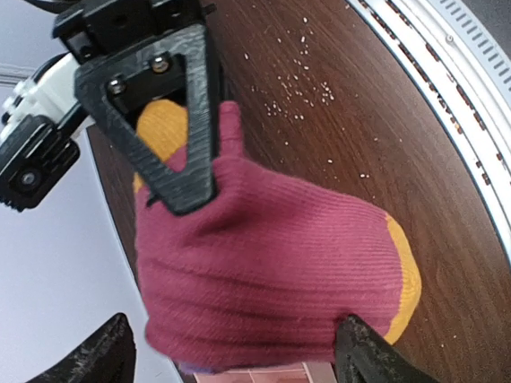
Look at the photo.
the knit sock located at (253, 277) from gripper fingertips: 2.3 cm.
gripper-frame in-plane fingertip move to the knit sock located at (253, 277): Right by 0.5 cm and up by 2.2 cm.
